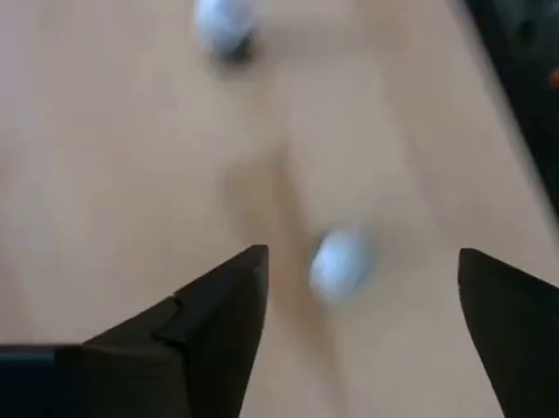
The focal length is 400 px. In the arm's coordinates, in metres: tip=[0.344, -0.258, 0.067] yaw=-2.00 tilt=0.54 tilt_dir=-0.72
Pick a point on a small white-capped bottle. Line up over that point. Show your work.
Small white-capped bottle: pixel (340, 263)
Going straight down, the gripper lands at: (358, 268)
Offset right in the picture ≈ -0.004 m
Offset up in the picture ≈ 0.001 m
Picture right, in the arm's axes = (cos(yaw), sin(yaw)) = (cos(-2.00), sin(-2.00)) = (-0.416, -0.909)
Picture up, in the arm's axes = (-sin(yaw), cos(yaw)) = (0.909, -0.416)
Move = offset right × picture right + offset up × picture up = -0.004 × (-0.416, -0.909) + 0.001 × (0.909, -0.416) = (0.003, 0.003) m
New position = tip + move = (0.344, -0.258) + (0.003, 0.003) = (0.347, -0.255) m
Distance to move = √(0.003² + 0.003²) = 0.004 m
Already lined up (within 0.02 m)? 0.004 < 0.02, so yes
